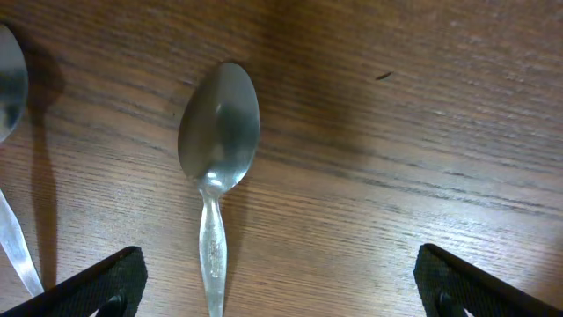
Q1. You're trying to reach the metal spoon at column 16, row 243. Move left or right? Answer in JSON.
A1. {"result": "left"}

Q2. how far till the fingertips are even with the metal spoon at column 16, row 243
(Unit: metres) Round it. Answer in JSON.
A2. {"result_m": 0.03}

